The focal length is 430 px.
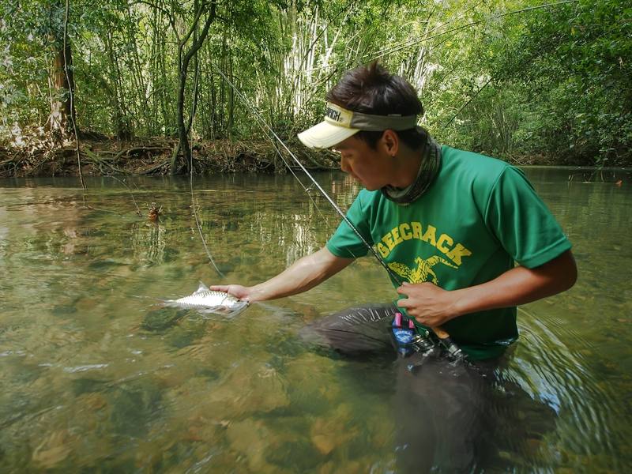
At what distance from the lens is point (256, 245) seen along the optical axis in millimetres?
4531

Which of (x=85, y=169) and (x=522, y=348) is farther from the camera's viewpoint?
(x=85, y=169)

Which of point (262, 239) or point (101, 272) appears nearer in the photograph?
point (101, 272)

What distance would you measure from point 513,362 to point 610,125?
9409 mm

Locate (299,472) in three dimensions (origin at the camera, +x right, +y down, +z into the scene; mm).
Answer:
(-55, 759, 1398)

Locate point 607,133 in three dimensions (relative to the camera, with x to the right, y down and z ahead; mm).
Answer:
(6187, -2191, 9234)

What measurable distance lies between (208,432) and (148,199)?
6869 mm

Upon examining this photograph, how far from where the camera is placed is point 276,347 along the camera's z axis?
7.48 feet

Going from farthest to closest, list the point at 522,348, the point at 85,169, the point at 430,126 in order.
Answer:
the point at 430,126 > the point at 85,169 > the point at 522,348

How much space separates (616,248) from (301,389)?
4121mm

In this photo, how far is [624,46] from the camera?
7301 mm

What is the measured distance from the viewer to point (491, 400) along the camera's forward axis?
5.60ft

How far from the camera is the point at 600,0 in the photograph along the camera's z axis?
7941mm

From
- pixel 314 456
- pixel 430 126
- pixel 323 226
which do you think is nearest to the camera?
pixel 314 456

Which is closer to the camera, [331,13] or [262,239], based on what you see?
[262,239]

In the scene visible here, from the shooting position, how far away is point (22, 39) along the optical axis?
30.2 ft

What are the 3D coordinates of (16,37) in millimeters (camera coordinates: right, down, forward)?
(-6005, -3995, 8703)

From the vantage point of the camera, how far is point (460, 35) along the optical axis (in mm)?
17656

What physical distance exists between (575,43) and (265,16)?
24.8 feet

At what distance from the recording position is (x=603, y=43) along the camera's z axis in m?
7.62

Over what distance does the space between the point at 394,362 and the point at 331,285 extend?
142 cm

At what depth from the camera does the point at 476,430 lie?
60.1 inches

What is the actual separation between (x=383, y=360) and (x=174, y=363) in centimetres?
100
